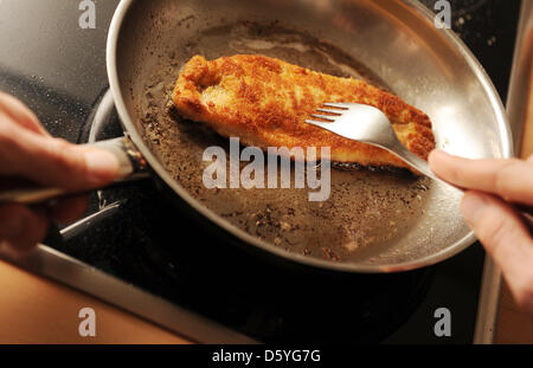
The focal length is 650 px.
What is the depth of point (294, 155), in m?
0.426
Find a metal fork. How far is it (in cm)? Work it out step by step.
Position in the image: (367, 130)
Edge pixels: (322, 105), (455, 187)
Span in pixels = sqrt((455 - 322)**2 + (187 - 105)**2) = 156 px
True span ~ 10.0 cm
Depth = focal length * true span / span in pixels = 650 * 10.0 / 156 = 41.7 cm
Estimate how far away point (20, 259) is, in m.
0.353
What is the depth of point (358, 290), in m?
0.397
